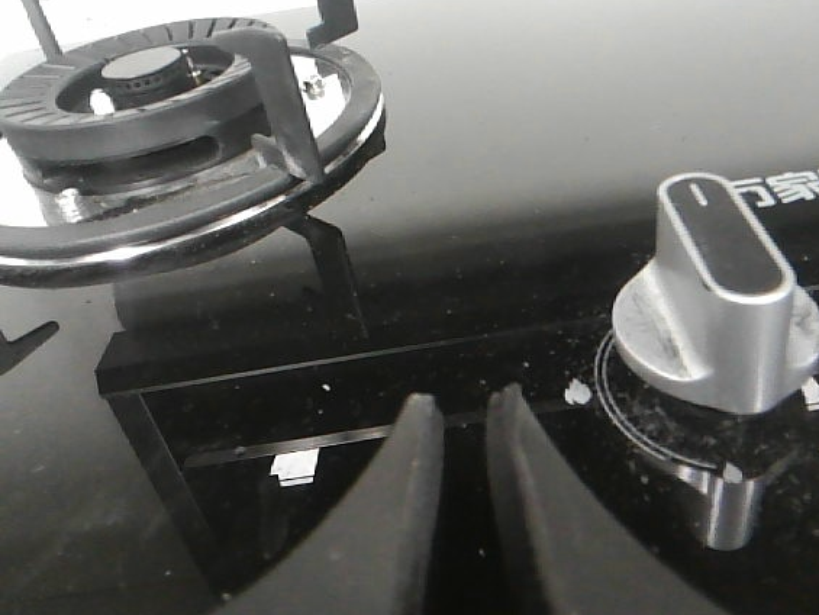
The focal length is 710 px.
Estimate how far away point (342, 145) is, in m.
0.272
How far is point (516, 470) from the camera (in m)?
0.062
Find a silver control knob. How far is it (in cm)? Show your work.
Location: (716, 327)
Edges: (689, 401), (759, 221)
Size in pixels = sqrt((759 - 689)**2 + (401 - 221)**2) = 193 px
Real size ~ 3.8 cm
Distance from the camera = focal length * real size / size in pixels = 710 * 3.8 / 193 = 14.0 cm
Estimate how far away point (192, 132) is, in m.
0.256
